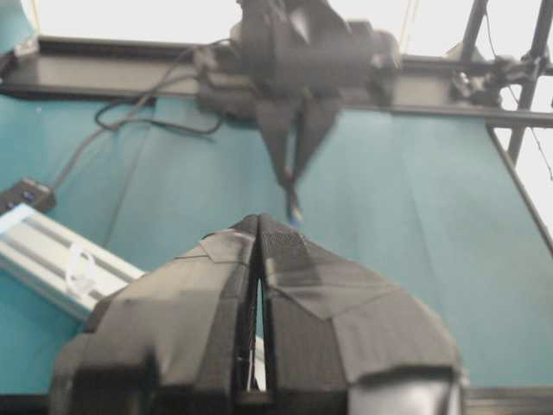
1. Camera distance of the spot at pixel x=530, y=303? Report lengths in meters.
Approximately 0.531 meters.
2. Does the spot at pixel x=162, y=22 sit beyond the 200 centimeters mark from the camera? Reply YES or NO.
NO
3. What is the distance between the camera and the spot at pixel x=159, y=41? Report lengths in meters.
0.909 meters from the camera.
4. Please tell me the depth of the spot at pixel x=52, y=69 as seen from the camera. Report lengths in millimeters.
Depth: 840 millimeters.
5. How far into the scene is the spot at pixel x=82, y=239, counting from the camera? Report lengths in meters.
Close to 0.533 meters.
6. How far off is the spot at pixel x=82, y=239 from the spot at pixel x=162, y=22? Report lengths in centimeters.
Estimated: 98.7 centimeters.
